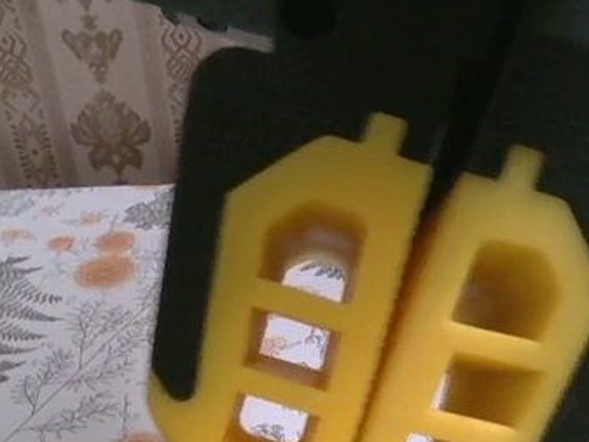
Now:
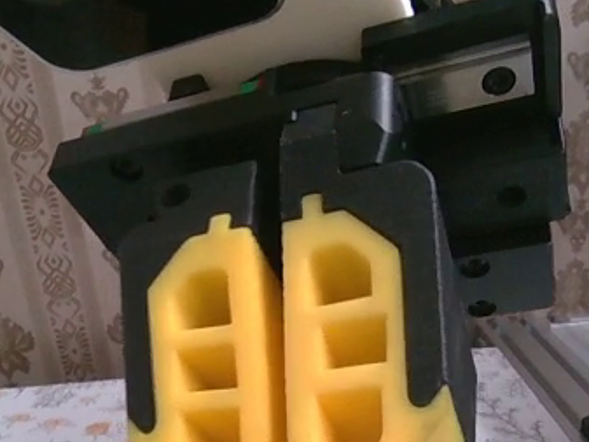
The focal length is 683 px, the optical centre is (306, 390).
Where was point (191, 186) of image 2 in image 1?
moved
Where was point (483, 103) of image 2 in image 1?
moved
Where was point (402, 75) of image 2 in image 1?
out of view
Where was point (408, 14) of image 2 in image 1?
out of view
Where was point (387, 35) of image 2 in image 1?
moved
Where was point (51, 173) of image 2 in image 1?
moved
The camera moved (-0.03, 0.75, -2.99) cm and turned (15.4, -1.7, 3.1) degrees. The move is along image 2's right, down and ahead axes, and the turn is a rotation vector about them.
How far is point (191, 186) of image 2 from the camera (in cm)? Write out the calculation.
In image 1: it moved, so can't triangulate
Depth ~ 12.6 cm
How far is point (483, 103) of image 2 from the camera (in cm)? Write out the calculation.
In image 1: it moved, so can't triangulate
Depth ~ 12.8 cm
